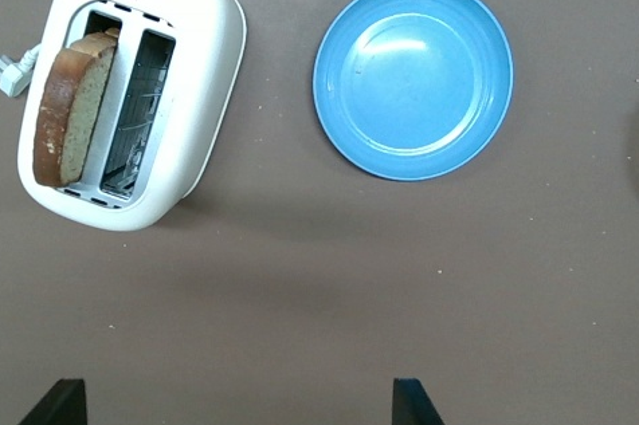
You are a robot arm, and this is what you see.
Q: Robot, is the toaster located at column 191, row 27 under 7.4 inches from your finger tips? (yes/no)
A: no
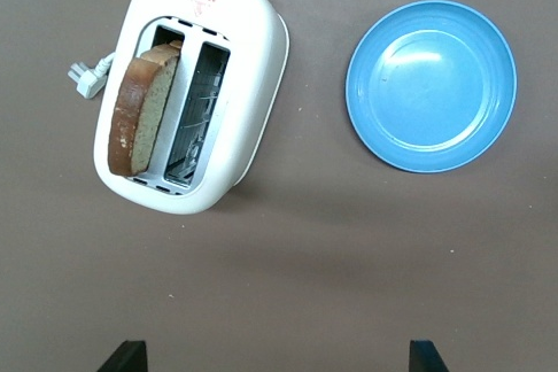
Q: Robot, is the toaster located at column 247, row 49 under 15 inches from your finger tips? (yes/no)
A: yes
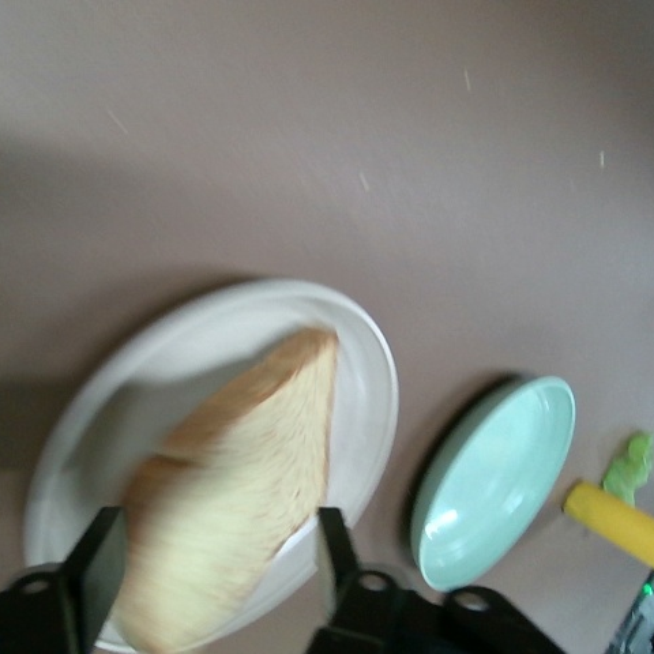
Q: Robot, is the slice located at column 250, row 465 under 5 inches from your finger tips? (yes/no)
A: yes
